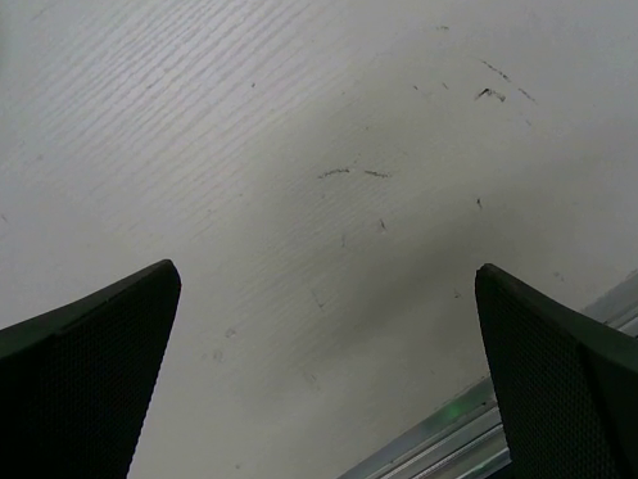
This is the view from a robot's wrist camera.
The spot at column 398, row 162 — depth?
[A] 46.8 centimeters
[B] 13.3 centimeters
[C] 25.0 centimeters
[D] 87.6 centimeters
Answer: C
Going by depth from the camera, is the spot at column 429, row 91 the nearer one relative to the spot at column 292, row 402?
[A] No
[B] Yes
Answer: B
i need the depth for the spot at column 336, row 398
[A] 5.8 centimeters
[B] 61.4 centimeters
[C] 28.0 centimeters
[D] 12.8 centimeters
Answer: C
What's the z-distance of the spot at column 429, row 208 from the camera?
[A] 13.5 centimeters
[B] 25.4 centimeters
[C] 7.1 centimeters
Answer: B
